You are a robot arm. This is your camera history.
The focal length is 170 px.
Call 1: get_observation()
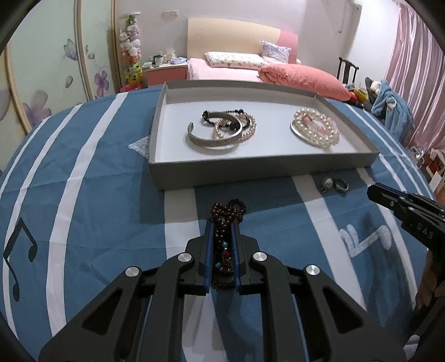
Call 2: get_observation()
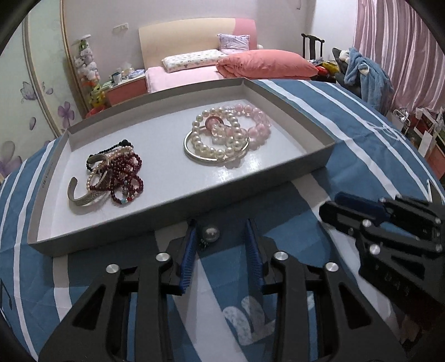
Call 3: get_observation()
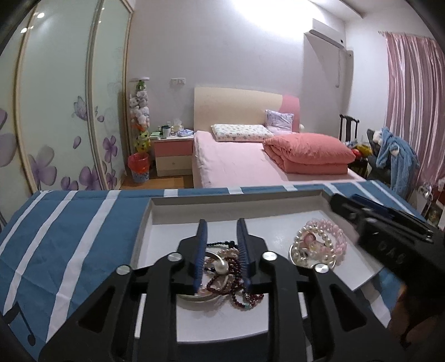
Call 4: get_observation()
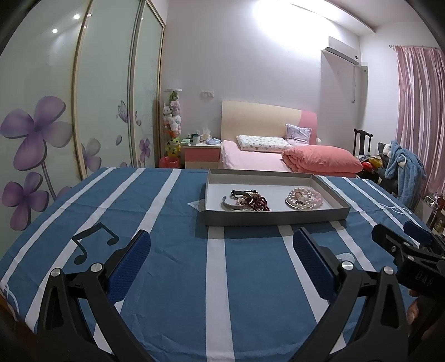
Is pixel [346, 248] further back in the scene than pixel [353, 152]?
No
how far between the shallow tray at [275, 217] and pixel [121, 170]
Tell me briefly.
Roughly 51 centimeters in a straight line.
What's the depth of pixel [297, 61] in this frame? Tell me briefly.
193 centimeters.
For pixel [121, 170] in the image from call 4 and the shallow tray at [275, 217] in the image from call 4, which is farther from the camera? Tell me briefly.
Looks like pixel [121, 170] in the image from call 4.
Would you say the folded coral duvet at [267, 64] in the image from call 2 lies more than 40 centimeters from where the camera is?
Yes
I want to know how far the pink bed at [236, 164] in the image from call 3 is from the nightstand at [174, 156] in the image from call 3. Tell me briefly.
~89 centimeters
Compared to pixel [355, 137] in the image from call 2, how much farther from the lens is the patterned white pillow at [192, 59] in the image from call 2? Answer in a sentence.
The patterned white pillow at [192, 59] in the image from call 2 sits 116 centimeters further back.
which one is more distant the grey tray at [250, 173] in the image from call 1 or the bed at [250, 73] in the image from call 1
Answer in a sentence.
The bed is the farther one.
